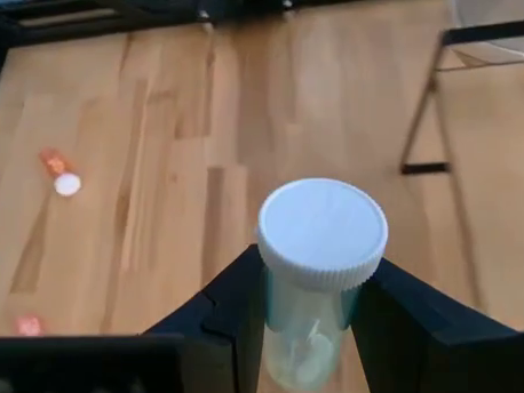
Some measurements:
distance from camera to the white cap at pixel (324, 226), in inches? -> 3.1in
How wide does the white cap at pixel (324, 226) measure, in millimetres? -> 27mm
